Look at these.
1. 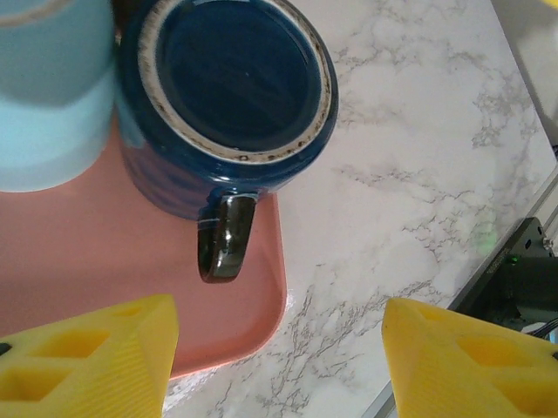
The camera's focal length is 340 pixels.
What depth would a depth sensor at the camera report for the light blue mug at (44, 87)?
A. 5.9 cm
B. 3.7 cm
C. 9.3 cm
C

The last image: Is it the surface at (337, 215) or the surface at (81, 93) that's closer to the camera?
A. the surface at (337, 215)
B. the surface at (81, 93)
B

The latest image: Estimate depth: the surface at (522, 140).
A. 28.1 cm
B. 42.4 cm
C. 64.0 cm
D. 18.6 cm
B

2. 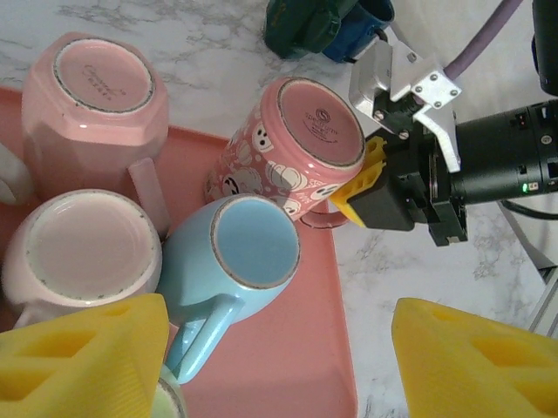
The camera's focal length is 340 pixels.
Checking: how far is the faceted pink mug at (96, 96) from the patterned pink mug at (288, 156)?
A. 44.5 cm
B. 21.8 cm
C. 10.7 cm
C

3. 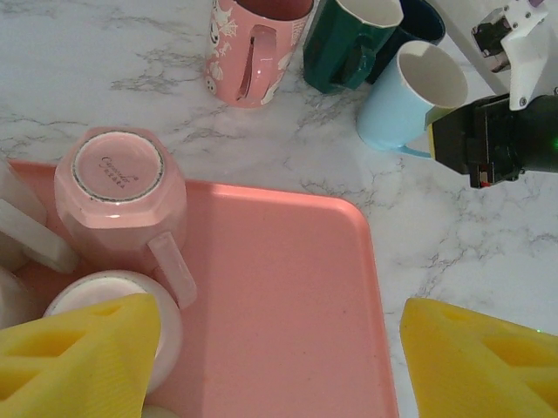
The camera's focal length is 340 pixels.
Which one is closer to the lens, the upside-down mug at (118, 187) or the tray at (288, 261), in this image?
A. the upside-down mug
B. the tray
A

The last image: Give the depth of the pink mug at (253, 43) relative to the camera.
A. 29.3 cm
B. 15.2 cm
A

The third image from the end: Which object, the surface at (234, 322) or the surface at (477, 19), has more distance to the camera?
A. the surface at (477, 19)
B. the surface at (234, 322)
A

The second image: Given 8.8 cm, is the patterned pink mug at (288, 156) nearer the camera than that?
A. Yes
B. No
B

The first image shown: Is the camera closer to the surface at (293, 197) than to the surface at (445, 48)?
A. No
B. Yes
B

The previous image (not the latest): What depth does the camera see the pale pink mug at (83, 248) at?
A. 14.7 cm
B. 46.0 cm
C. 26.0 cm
A

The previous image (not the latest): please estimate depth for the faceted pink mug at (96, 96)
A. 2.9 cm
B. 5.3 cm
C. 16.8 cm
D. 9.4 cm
C

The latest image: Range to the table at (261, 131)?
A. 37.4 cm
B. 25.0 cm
A

